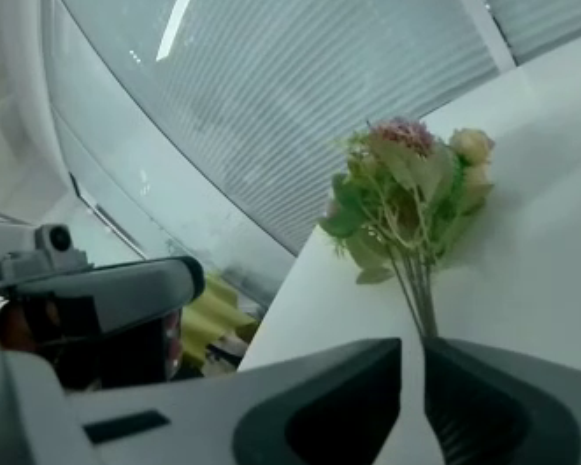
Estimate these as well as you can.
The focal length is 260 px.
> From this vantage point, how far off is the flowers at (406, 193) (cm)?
16.9 cm
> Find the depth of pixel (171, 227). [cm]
189.6 cm
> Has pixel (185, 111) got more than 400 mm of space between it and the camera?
Yes
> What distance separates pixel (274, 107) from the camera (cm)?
71.9 cm
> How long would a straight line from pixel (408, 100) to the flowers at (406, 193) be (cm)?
45.0 cm
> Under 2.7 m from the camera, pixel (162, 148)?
Yes
